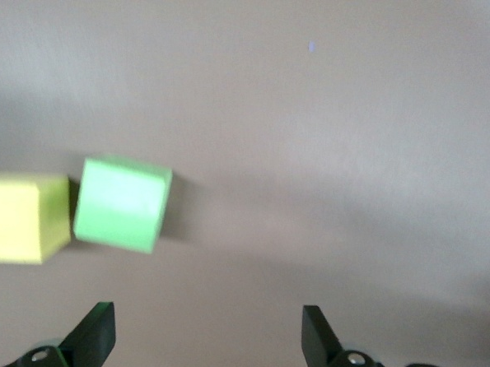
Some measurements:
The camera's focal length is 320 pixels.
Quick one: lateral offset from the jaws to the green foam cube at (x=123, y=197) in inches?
left by 2.8 inches

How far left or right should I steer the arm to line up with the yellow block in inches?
left by 6.0 inches

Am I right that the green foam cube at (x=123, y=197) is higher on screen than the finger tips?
yes

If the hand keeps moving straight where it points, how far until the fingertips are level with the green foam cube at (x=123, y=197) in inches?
roughly 3.4 inches

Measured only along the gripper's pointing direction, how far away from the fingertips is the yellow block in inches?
roughly 3.1 inches

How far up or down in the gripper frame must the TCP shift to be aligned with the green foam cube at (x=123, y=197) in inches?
up by 2.3 inches

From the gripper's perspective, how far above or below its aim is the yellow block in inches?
up by 1.8 inches

